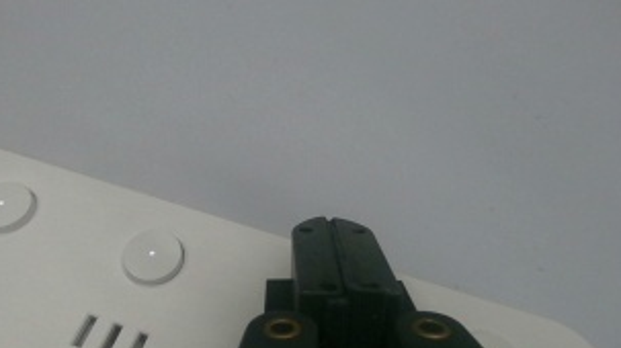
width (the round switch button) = 1.4 centimetres
